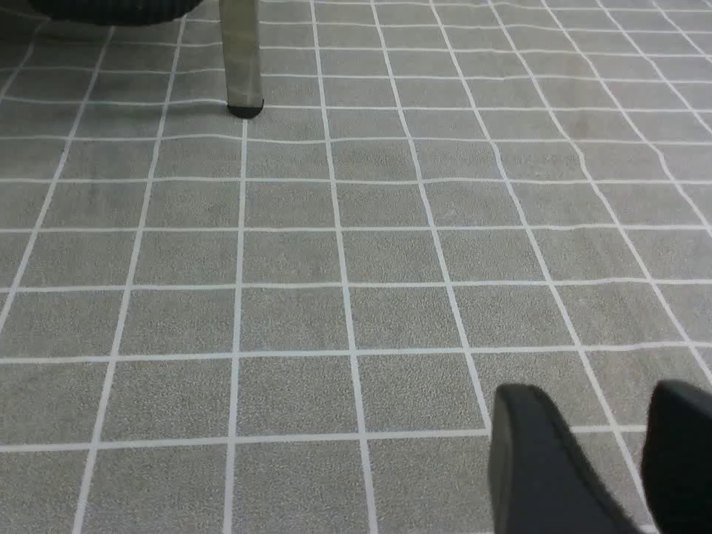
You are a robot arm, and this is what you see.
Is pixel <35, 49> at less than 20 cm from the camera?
no
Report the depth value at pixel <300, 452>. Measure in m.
0.247 m
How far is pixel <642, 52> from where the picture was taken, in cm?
53.6 cm
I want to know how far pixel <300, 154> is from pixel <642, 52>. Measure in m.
0.309 m
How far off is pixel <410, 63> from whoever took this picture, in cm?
49.2 cm
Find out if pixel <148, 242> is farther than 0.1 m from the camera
yes
